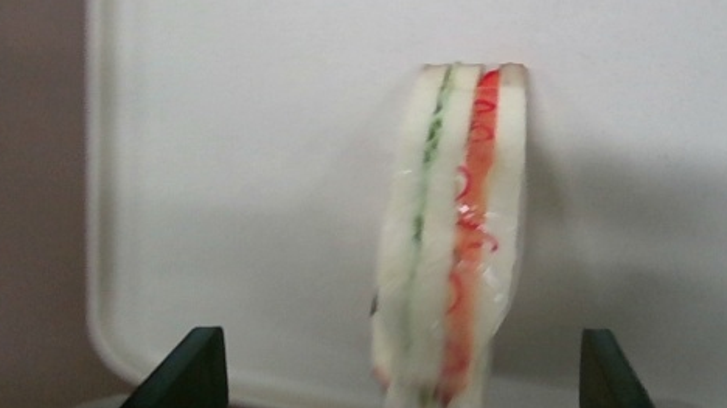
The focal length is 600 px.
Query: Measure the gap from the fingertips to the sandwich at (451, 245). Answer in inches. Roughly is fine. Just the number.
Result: 2
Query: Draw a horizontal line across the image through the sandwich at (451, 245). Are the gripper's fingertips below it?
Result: yes
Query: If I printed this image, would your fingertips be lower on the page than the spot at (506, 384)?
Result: no
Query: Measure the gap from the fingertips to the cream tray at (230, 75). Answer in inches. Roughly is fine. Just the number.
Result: 7
